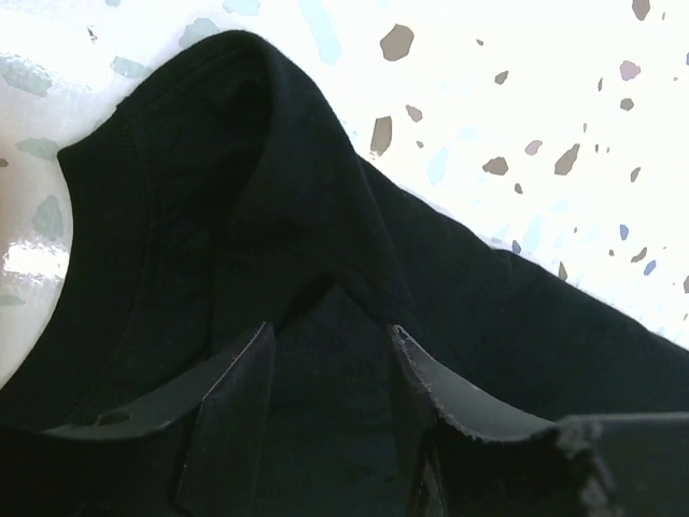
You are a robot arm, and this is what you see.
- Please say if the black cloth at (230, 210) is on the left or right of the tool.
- left
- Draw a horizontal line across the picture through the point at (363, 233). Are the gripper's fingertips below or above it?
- below
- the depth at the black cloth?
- about 17.8 cm
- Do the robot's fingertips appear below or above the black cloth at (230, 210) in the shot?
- below
